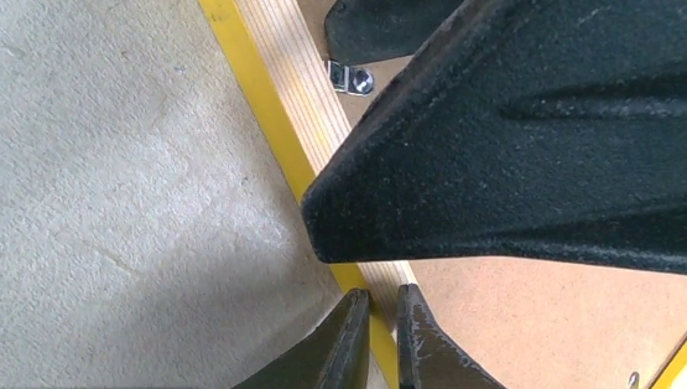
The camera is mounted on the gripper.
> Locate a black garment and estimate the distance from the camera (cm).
I don't see the black garment anywhere in the frame.
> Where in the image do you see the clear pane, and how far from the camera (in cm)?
This image doesn't seem to have a clear pane in it.
> At which pixel can you see the small metal clip, and how far away, in cm?
(350, 78), 15 centimetres
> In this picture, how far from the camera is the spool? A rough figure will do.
I can't spot any spool.
> How far does the spot at pixel (141, 25) lie from the point of view of this shot? A rough figure will do.
13 centimetres
